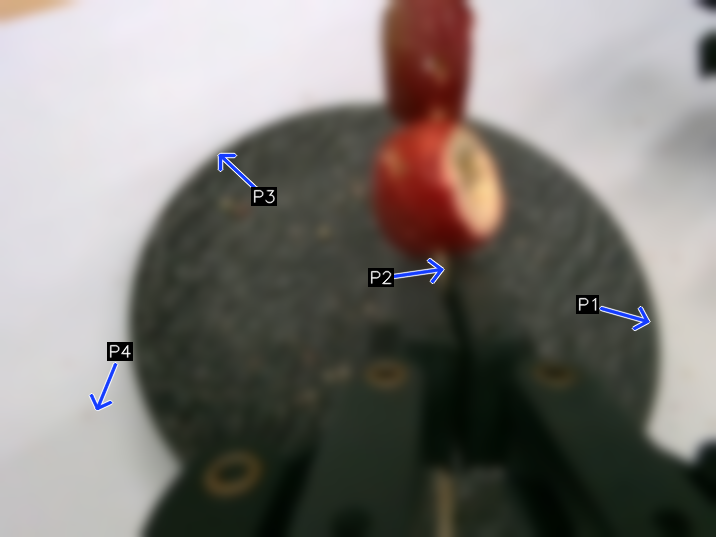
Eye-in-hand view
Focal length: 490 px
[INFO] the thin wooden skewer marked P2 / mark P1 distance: 0.142 meters
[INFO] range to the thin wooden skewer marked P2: 0.095 meters
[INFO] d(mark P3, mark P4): 0.117 meters
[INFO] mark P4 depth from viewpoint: 0.185 meters
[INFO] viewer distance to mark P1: 0.191 meters
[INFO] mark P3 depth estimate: 0.228 meters
